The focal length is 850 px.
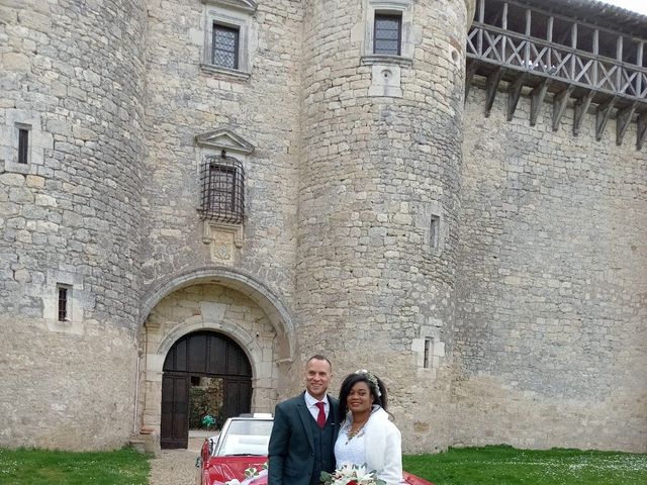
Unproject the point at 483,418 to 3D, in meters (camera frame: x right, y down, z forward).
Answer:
(3.55, 3.91, 18.88)

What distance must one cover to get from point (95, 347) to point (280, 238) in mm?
4586

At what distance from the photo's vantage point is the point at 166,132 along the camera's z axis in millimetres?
16172

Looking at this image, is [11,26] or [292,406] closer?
[292,406]

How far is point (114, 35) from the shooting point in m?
14.7

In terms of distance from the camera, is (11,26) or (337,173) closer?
(11,26)

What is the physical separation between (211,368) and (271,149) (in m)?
4.54

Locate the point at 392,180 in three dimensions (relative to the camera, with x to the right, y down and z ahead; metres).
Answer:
(1.30, -1.17, 16.03)

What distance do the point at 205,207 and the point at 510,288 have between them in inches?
297

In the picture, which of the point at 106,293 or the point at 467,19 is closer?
the point at 106,293

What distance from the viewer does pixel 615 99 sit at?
68.4 ft

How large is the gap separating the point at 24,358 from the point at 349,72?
800cm

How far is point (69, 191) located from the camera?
13.6 meters

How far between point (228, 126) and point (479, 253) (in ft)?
21.3

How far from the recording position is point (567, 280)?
20.4 m

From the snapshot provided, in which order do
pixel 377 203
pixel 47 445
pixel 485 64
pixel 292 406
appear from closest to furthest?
pixel 292 406
pixel 47 445
pixel 377 203
pixel 485 64

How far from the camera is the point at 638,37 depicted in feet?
70.6

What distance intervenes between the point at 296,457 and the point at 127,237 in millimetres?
10231

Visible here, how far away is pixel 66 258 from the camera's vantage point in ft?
44.2

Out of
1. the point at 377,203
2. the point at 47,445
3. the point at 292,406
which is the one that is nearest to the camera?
the point at 292,406

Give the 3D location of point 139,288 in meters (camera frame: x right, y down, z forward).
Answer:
(-3.30, 0.82, 15.23)

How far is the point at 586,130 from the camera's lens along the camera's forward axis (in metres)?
21.2

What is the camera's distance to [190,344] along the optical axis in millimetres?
16859
